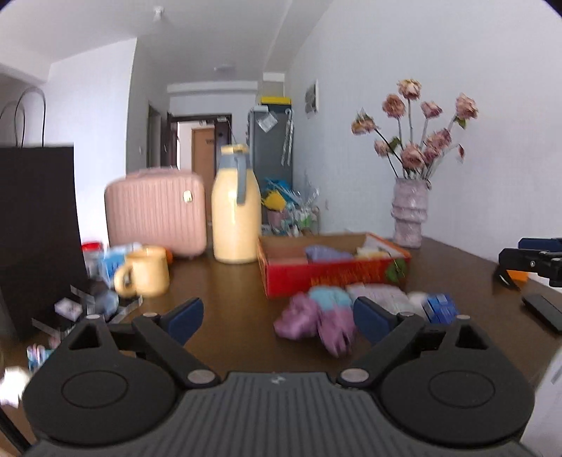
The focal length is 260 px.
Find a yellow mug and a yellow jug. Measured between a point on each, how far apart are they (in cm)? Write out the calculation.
Yellow mug: at (146, 271), depth ≈ 48.1 cm
Yellow jug: at (236, 214), depth ≈ 67.7 cm
Gap across the image ≈ 20.2 cm
Depth gap = 67.7 - 48.1 = 19.6 cm
Straight-line distance = √(gap across the image² + depth gap²) = √(20.2² + 19.6²) = 28.1 cm
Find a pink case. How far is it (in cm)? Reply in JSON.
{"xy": [156, 213], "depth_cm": 66.7}
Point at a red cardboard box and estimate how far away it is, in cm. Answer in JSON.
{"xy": [334, 278], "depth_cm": 51.3}
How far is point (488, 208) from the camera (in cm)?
68.1
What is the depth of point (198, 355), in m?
0.33
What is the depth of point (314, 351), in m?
0.34
